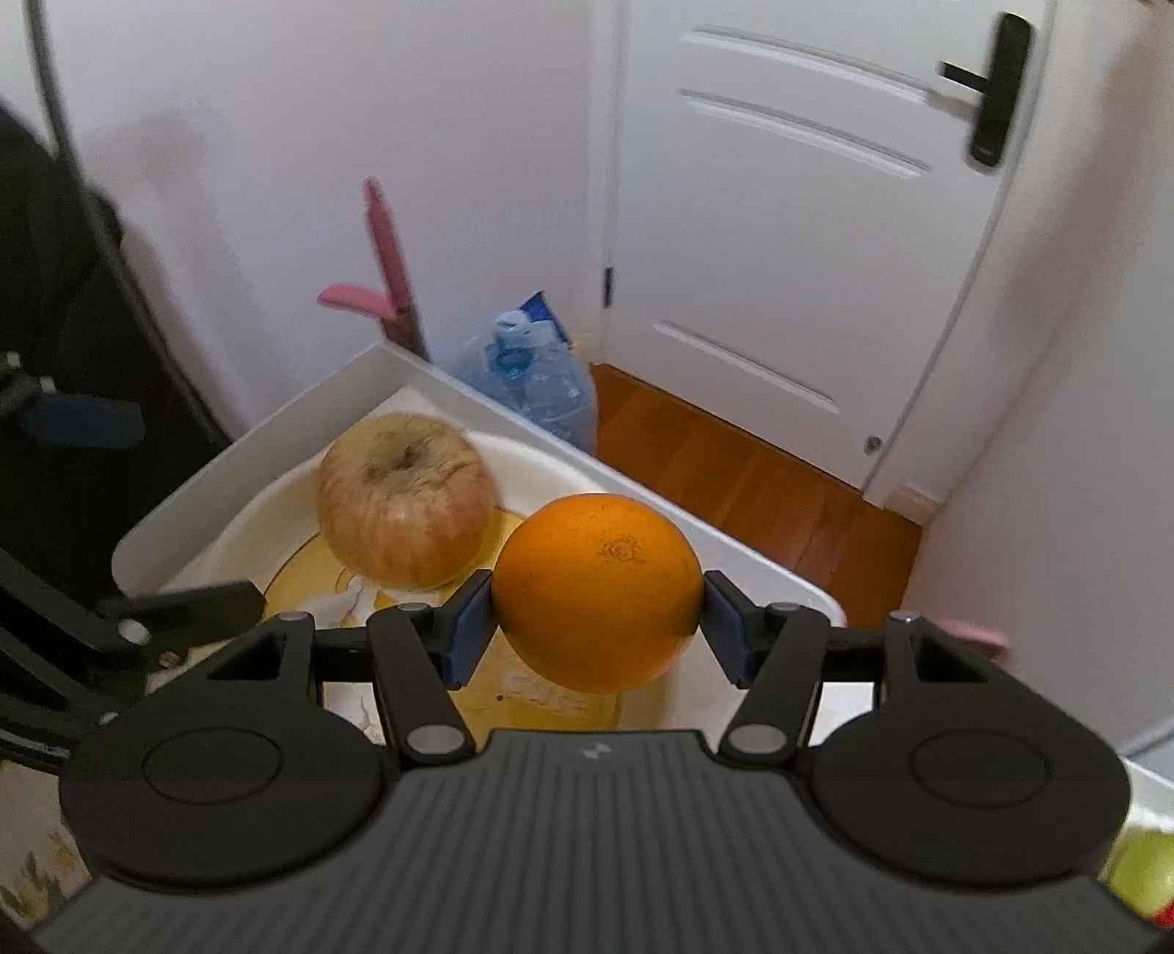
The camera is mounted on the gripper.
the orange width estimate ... 4.9 cm
